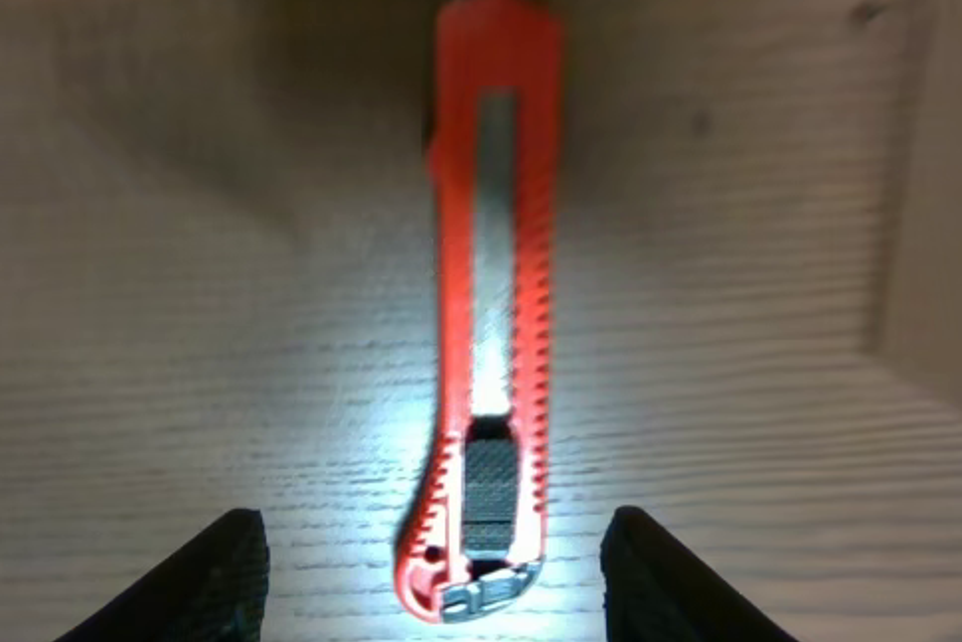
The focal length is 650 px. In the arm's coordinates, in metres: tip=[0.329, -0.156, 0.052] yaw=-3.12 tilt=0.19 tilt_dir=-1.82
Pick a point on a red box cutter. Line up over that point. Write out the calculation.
Red box cutter: pixel (472, 543)
Spot straight below the gripper: (409, 386)
Error right in the image ≈ 0.015 m
Error up in the image ≈ -0.037 m
Image right, in the arm's axes = (cos(yaw), sin(yaw)) = (cos(-3.12), sin(-3.12)) = (-1.000, -0.022)
Image up, in the arm's axes = (-sin(yaw), cos(yaw)) = (0.022, -1.000)
Move = error right × image right + error up × image up = 0.015 × (-1.000, -0.022) + (-0.037) × (0.022, -1.000) = (-0.016, 0.037) m
New position = tip + move = (0.329, -0.156) + (-0.016, 0.037) = (0.313, -0.119) m
Length of the move = √((-0.016)² + 0.037²) = 0.040 m
Lined up before the move (within 0.02 m)? 0.040 ≥ 0.02, so no
